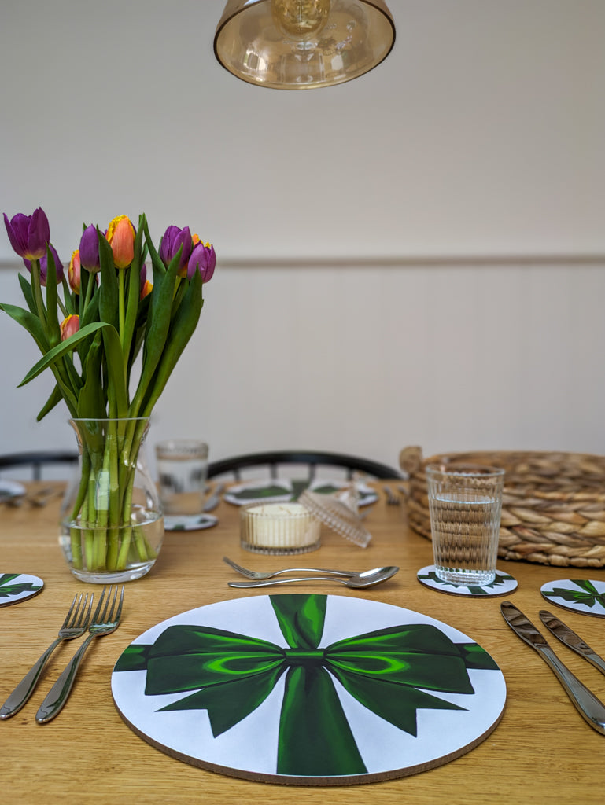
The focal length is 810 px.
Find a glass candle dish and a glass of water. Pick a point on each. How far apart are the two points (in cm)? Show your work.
Glass candle dish: pixel (278, 529), depth: about 95.7 cm
Glass of water: pixel (466, 520), depth: about 84.0 cm
Offset in the image plane: about 19.9 cm
Depth offset = 95.7 - 84.0 = 11.7 cm
Total distance = sqrt(offset in the image plane^2 + depth offset^2) = sqrt(19.9^2 + 11.7^2) = 23.1 cm
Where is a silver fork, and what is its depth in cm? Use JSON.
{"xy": [71, 670], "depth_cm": 64.2}
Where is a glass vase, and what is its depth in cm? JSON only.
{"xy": [110, 504], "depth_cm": 83.7}
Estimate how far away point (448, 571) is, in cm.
84.8
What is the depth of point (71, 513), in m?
0.845
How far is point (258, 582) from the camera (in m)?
0.839
